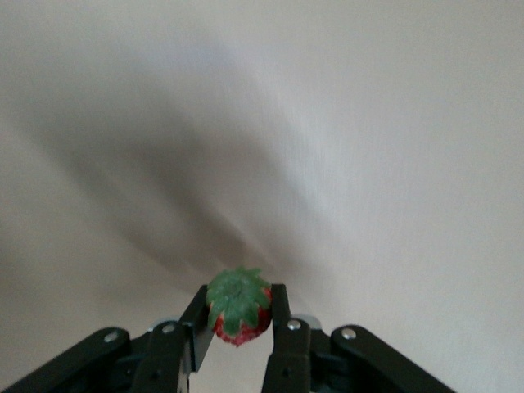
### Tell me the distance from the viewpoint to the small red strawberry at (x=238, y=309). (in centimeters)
11.9cm

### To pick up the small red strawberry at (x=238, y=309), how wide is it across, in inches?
1.0in

